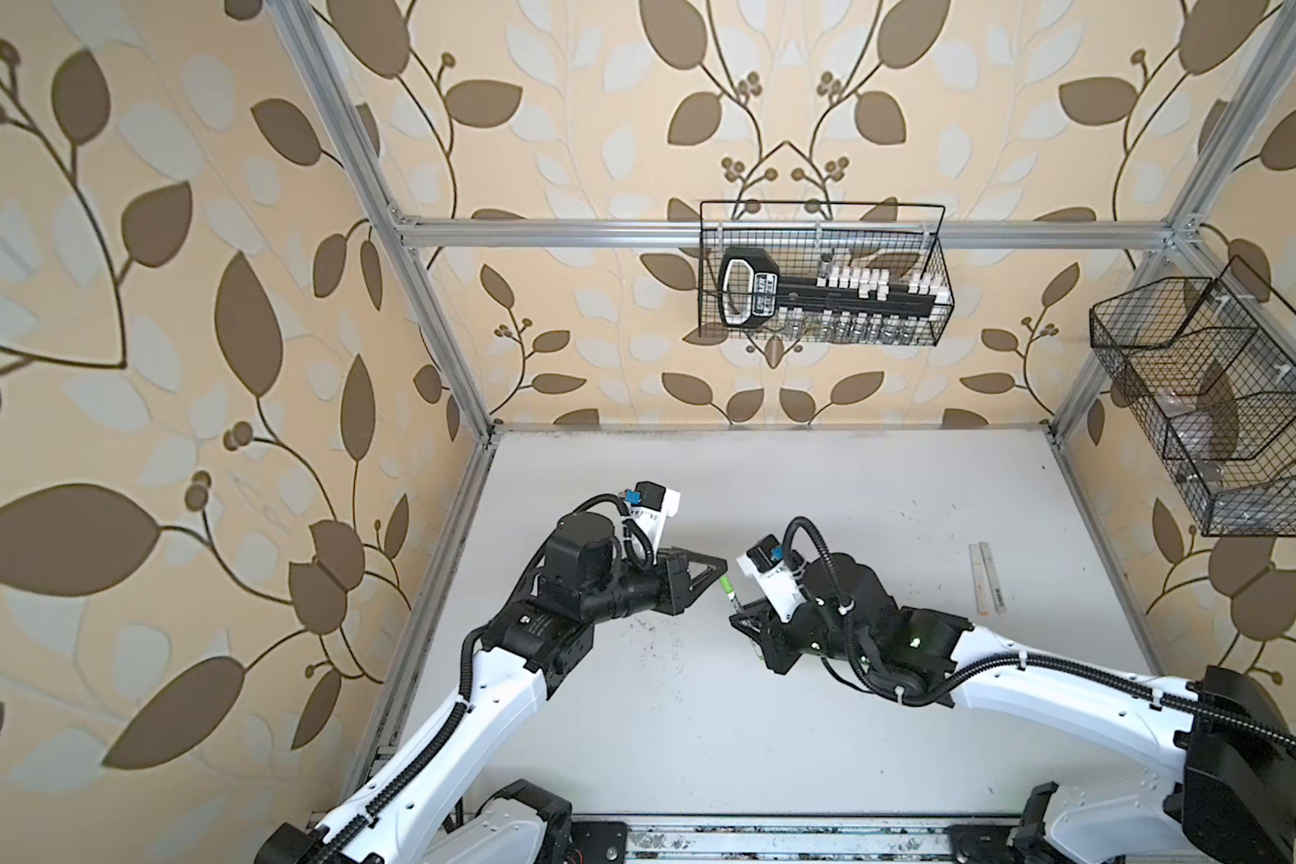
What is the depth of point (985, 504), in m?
1.12
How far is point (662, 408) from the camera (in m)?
1.25
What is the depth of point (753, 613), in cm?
70.0
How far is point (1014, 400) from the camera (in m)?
1.22
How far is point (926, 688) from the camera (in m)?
0.56
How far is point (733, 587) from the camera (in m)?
0.75
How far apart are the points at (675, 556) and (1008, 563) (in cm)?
64.8
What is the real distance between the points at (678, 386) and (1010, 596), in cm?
71.3
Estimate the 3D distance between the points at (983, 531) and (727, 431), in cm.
53.3
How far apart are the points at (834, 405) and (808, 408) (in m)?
0.05
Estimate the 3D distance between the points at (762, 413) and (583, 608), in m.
0.75
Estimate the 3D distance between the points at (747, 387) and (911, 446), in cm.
35.1
